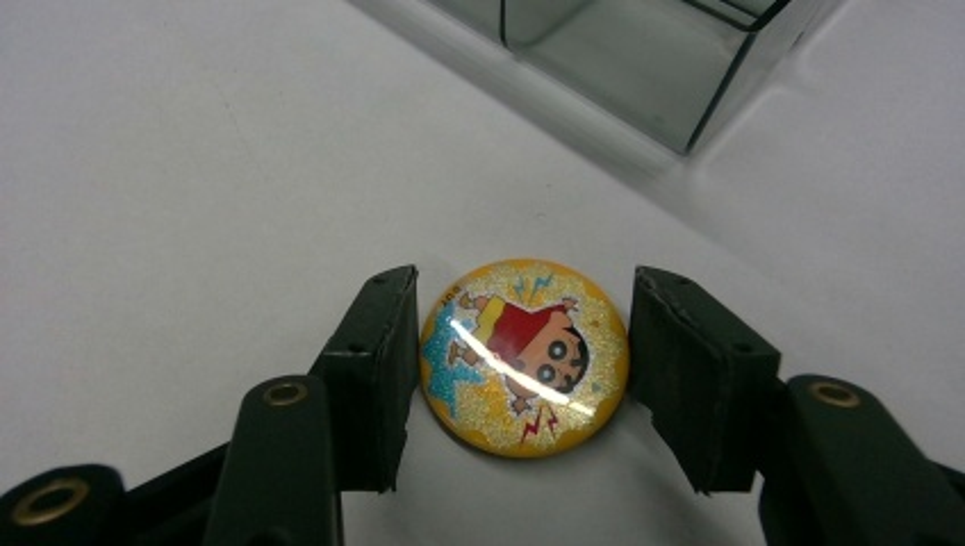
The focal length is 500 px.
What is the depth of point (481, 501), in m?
0.09
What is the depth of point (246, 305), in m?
0.11
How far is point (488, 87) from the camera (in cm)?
14.6
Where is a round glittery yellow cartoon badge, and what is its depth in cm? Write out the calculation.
Location: (524, 349)
Edges: (422, 358), (627, 358)
Span in the image = 627 - 422 = 205 px
True span ≈ 3.7 cm
Distance from the camera = focal length × true span / span in the image = 500 × 3.7 / 205 = 9.0 cm
